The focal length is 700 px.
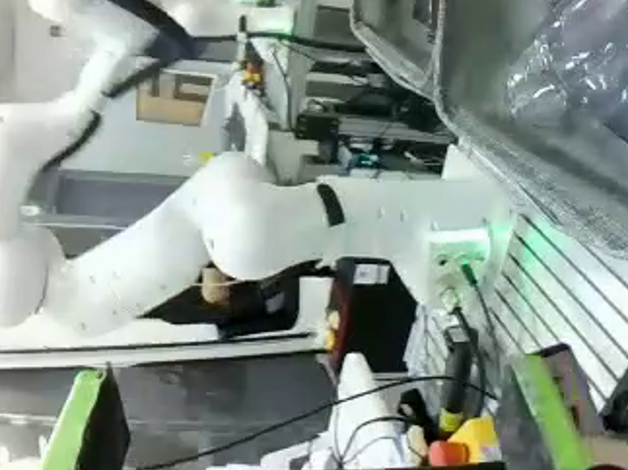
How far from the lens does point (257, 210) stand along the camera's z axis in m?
0.857

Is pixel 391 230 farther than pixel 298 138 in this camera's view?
No

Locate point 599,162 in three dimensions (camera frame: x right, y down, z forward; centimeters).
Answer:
(20.6, -5.1, 47.9)

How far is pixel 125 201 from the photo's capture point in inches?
210.05

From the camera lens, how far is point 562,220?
0.428m

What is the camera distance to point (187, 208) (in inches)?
34.82

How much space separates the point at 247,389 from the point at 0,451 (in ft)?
4.360

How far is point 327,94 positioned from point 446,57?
1.687 m

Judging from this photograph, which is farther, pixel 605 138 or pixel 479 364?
pixel 479 364

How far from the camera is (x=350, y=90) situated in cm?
224.9

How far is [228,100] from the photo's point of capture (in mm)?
3056

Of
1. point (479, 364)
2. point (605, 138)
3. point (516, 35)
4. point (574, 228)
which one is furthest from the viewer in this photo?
point (479, 364)

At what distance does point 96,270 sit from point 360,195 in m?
0.357

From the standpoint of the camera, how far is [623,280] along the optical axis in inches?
26.51

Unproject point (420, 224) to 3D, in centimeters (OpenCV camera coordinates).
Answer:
(14.1, -1.3, 92.5)

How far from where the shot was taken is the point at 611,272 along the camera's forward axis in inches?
27.30

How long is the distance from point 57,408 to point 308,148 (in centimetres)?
194.5

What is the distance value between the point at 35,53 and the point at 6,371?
2.678 meters

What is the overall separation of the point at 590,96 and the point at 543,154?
59mm

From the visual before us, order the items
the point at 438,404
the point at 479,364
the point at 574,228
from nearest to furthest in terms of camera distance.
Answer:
the point at 574,228 < the point at 479,364 < the point at 438,404

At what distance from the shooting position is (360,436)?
3.533ft

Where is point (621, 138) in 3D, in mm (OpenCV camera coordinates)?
(219, -66, 467)

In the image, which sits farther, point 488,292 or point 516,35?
point 488,292
